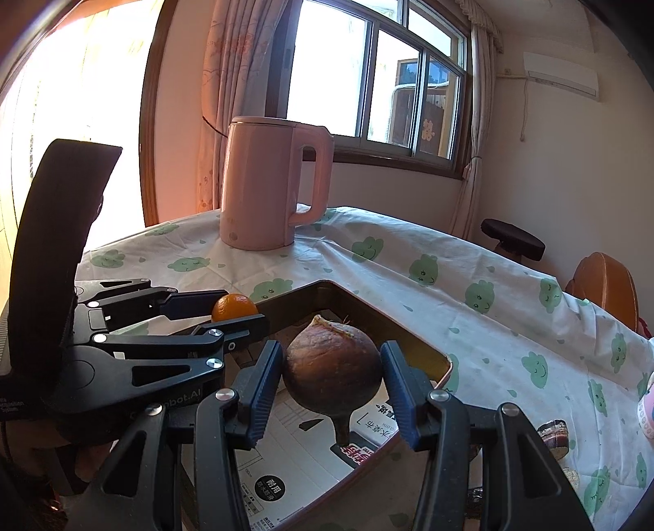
pixel (303,280) camera range (inches) ... 12.9
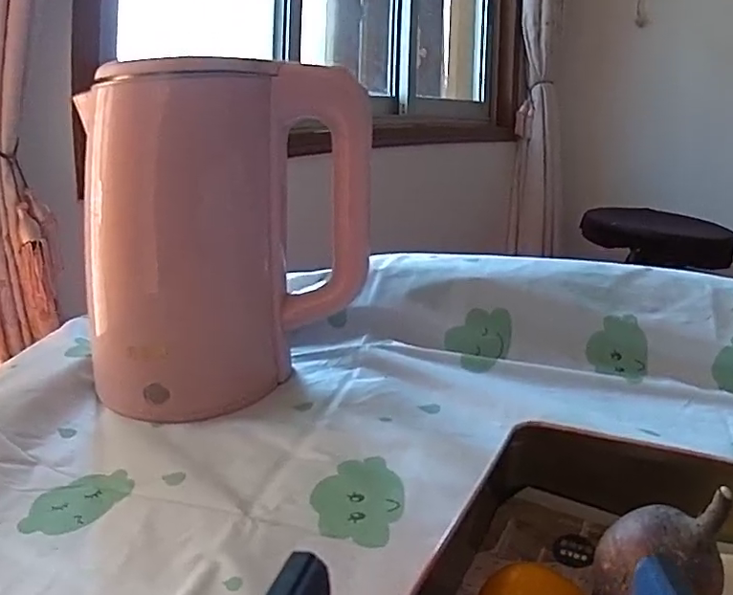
pixel (517,518) camera range (inches) ... 9.2
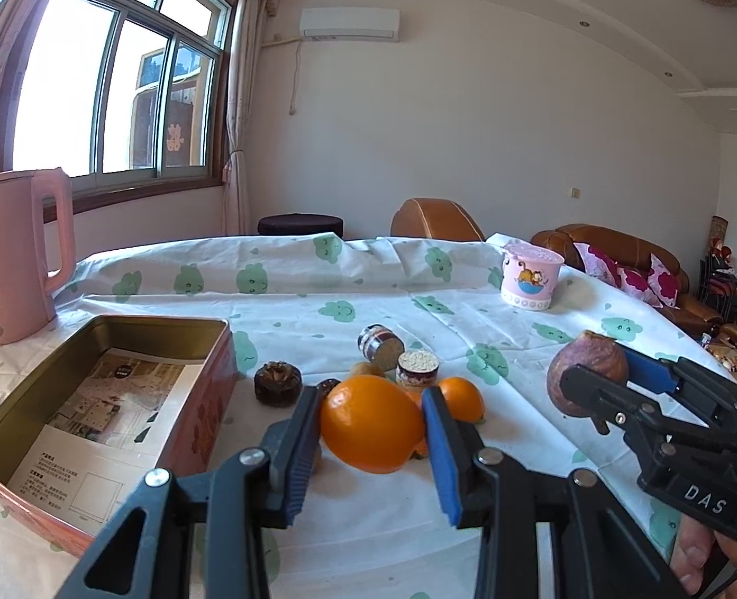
pixel (259,194) camera range (inches) ... 96.2
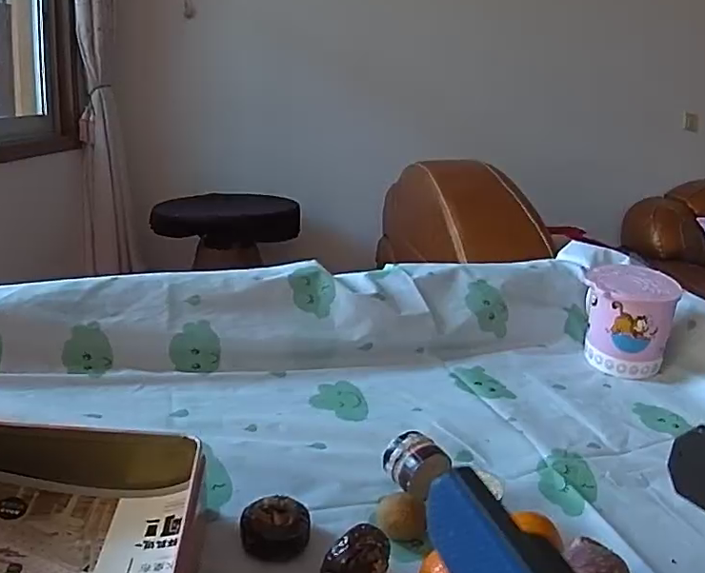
pixel (431,65) camera range (inches) ... 98.1
